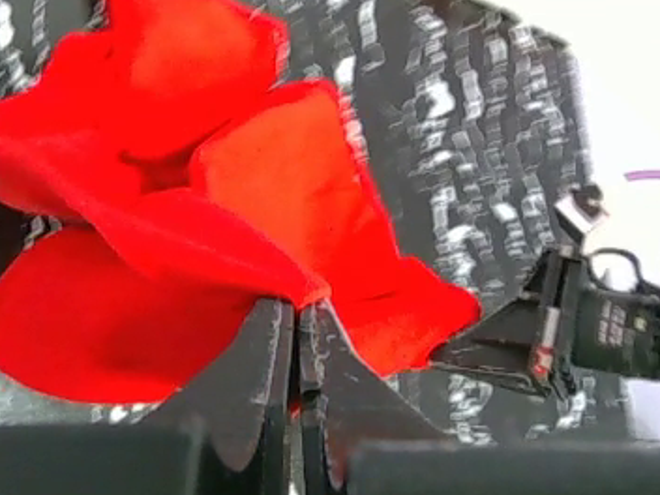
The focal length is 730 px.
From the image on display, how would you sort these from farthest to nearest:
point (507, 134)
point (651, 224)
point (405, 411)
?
point (651, 224) > point (507, 134) > point (405, 411)

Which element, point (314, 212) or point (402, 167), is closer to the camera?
point (314, 212)

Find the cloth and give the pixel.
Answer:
(156,190)

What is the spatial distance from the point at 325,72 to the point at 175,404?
58.5 centimetres

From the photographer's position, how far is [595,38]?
3.026 ft

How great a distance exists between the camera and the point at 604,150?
3.023 feet

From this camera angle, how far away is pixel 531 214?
0.813 m

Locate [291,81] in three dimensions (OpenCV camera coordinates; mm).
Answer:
(-33, -142, 621)

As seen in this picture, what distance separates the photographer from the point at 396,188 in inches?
26.82

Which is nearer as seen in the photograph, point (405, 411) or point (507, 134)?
point (405, 411)

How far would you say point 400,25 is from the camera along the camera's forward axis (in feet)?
2.361

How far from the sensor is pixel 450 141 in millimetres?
740

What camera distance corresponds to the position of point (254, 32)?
22.95 inches

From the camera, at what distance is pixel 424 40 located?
739mm

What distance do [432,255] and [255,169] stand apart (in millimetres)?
232

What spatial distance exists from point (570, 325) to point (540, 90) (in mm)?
441

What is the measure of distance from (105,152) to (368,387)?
15.81 inches

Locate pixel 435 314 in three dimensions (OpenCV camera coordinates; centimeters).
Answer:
(7.8, 4.9, 54.6)
